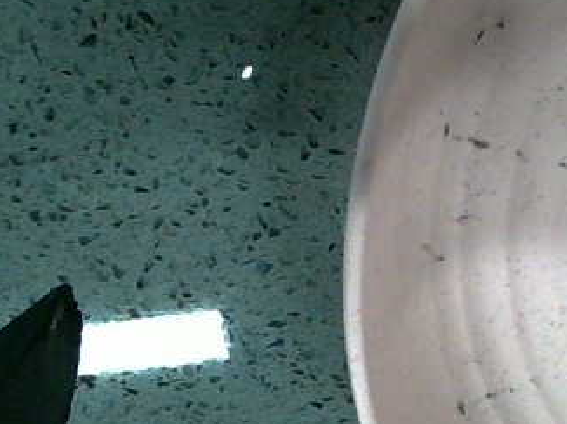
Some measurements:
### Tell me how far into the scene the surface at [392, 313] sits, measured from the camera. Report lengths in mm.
116

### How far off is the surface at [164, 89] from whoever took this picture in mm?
126

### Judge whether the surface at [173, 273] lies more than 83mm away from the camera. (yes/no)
Yes

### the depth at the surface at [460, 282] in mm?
126

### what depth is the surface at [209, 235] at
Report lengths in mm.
134

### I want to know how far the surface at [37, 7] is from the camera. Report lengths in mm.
123

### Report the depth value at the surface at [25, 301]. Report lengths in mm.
141

